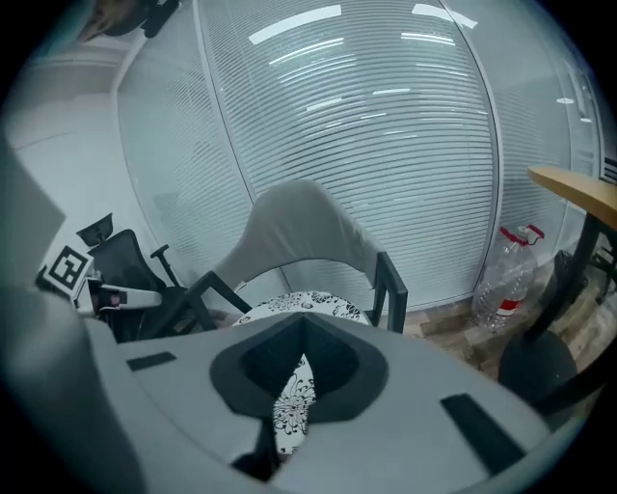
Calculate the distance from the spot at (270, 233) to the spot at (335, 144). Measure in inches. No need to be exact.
Best guess: 15 in.
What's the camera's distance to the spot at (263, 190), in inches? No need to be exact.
About 22 in from the camera.
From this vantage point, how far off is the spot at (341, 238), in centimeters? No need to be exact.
Estimated at 42 cm.
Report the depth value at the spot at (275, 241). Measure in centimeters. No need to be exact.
Somewhere near 48 cm.
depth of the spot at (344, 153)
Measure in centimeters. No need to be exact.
It's 45 cm away.
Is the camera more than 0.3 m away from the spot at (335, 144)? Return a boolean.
True
